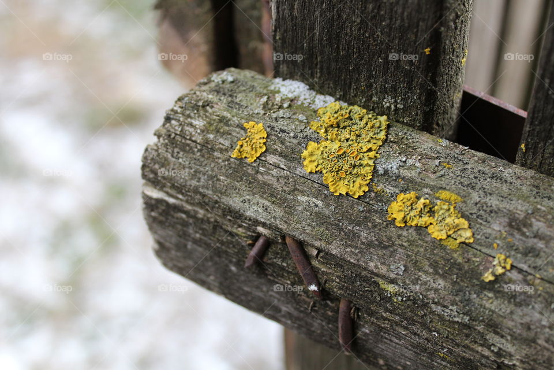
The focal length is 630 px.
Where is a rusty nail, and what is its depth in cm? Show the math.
Location: (303, 266)
Opposite edges: (287, 235), (321, 299)
Apparent span = sqrt((321 - 287)^2 + (299 - 235)^2) = 72 px
Actual span: about 2.6 cm
Distance = focal length * actual span / apparent span = 630 * 2.6 / 72 = 22.8 cm
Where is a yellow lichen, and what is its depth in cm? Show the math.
Location: (345, 147)
Opposite edges: (336, 194), (354, 105)
Apparent span = sqrt((354 - 336)^2 + (194 - 105)^2) = 91 px
Actual span: about 3.4 cm
Distance = focal length * actual span / apparent span = 630 * 3.4 / 91 = 23.5 cm
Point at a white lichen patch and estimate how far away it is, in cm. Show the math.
Location: (299, 93)
Opposite edges: (271, 84), (343, 103)
Apparent span = sqrt((343 - 271)^2 + (103 - 84)^2) = 74 px
Actual span: about 3.0 cm
Distance = focal length * actual span / apparent span = 630 * 3.0 / 74 = 25.5 cm
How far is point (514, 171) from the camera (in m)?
0.218
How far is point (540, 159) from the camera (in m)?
0.218
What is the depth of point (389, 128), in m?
0.239
